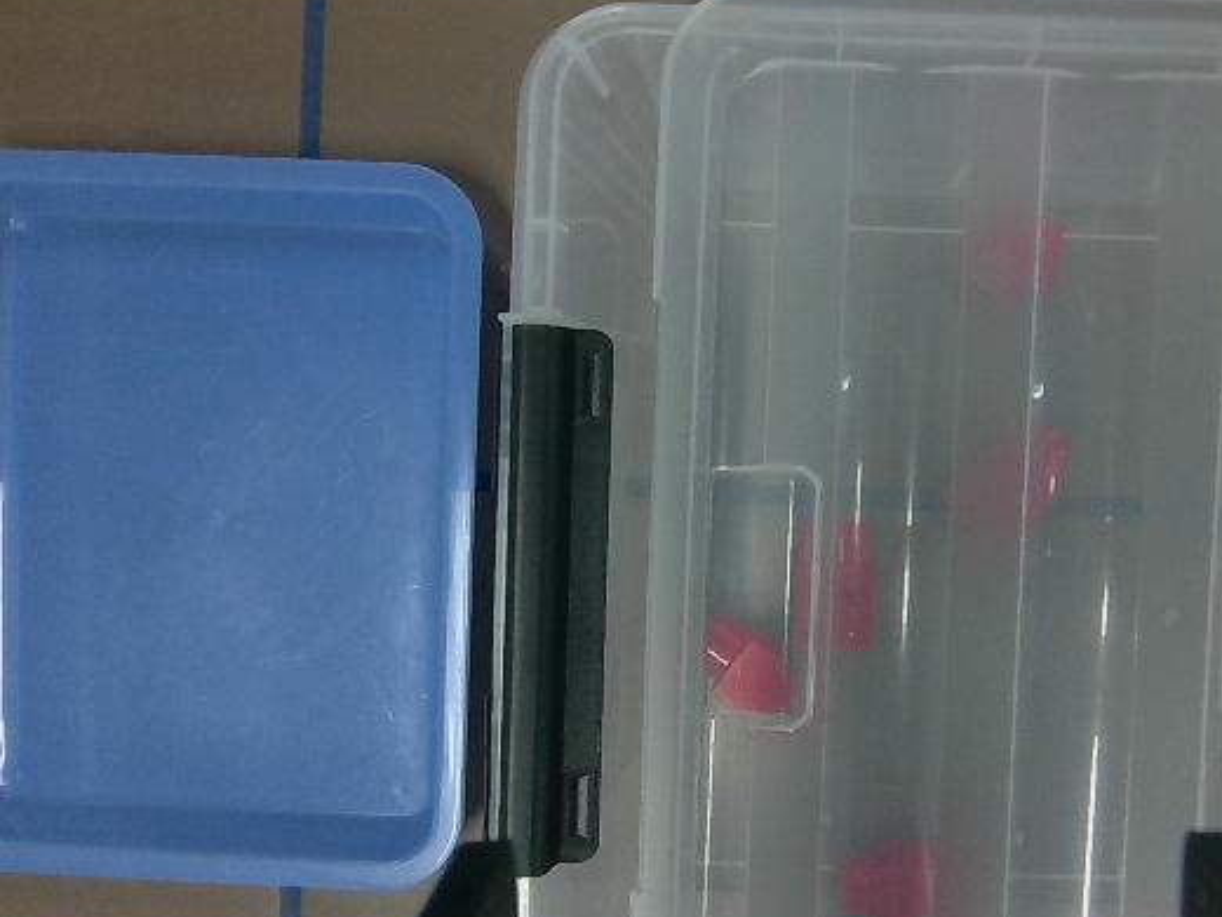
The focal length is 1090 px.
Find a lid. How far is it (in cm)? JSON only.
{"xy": [238, 386], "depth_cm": 51.9}
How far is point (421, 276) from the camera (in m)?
0.514
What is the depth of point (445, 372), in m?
0.515
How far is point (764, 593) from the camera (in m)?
0.468
